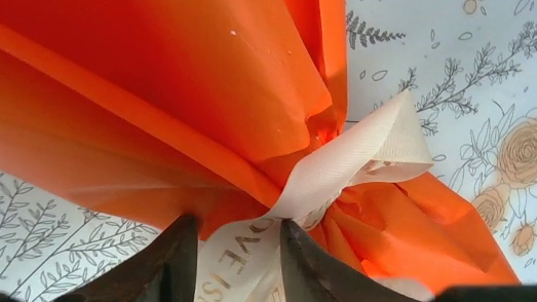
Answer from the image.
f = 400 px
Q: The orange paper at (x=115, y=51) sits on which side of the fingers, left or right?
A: left
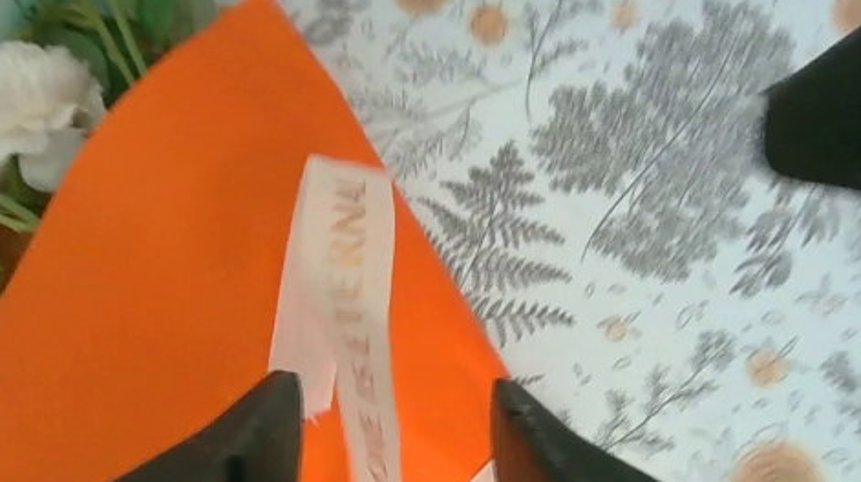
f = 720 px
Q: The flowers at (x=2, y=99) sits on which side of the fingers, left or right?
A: left
